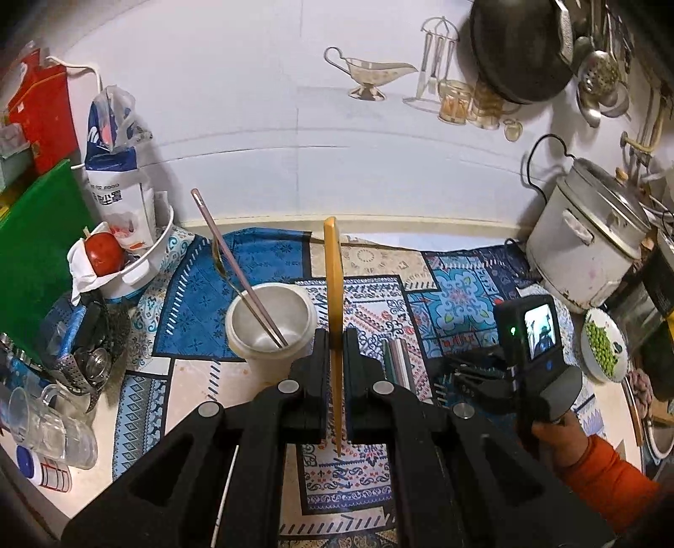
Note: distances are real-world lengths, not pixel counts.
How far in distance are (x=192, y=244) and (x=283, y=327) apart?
217 mm

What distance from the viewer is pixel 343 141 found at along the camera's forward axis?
36.4 centimetres

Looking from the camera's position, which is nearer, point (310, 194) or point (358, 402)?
point (358, 402)

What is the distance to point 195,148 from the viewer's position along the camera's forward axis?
333 mm

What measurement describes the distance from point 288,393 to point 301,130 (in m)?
0.367

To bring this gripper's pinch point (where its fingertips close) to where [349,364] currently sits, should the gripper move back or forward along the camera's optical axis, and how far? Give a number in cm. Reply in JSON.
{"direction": "back", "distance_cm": 3.5}

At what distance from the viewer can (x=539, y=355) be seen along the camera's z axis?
17.0 centimetres

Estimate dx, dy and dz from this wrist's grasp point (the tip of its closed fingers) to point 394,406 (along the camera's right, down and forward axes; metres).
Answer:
(0.018, 0.007, -0.060)

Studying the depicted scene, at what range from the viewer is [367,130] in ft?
1.155

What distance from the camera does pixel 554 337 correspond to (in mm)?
181

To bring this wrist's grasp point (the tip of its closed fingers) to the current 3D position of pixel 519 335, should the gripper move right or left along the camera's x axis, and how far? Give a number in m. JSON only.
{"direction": "right", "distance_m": 0.153}

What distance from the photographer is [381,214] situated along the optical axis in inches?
18.60

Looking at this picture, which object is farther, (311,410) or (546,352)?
(546,352)

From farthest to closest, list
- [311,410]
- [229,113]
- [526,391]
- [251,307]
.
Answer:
[229,113], [251,307], [526,391], [311,410]

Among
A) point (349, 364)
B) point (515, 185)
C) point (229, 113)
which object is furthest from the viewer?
point (515, 185)

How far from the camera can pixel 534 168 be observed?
0.404m

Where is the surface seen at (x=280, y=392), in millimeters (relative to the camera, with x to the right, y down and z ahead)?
(-19, 40, 77)

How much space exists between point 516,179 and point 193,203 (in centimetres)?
64.5

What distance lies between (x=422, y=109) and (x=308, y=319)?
13.64 inches

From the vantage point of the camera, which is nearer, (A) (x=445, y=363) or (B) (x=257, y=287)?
(B) (x=257, y=287)

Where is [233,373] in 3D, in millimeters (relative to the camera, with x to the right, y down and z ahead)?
(-132, 129, 292)

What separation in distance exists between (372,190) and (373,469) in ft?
1.371

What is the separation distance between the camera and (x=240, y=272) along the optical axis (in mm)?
256

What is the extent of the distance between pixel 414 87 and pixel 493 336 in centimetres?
40.6

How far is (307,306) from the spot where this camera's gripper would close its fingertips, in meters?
0.134

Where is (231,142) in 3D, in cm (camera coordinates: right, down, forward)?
(-16.2, -19.8, 33.9)

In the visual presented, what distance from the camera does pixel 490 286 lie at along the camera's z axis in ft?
1.402
